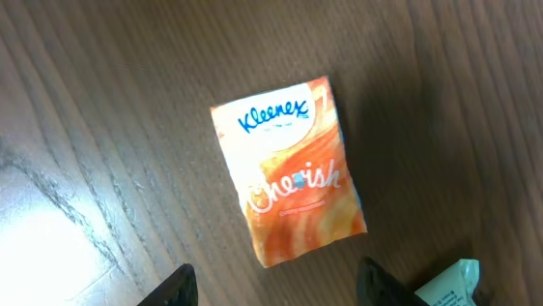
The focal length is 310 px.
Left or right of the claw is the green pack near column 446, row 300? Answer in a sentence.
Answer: In this image, the green pack near column 446, row 300 sits on the gripper's right.
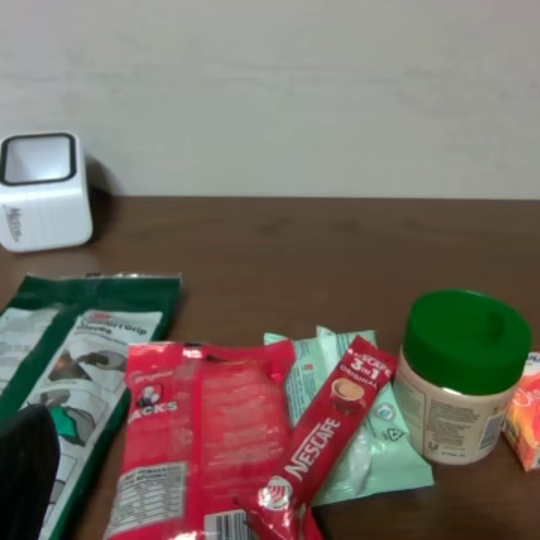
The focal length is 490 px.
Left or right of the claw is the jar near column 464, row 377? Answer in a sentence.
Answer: In this image, the jar near column 464, row 377 sits on the gripper's right.
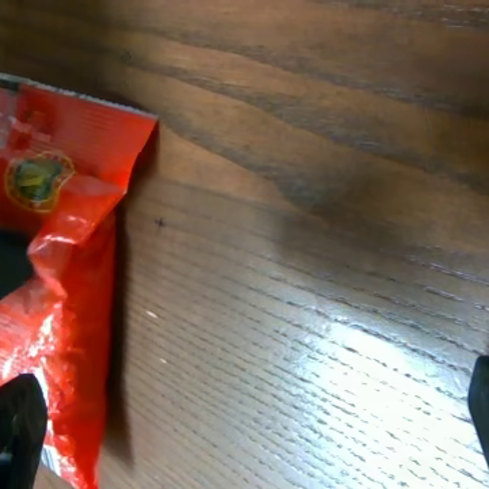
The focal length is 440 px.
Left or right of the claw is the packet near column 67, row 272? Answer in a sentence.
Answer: In this image, the packet near column 67, row 272 sits on the gripper's left.
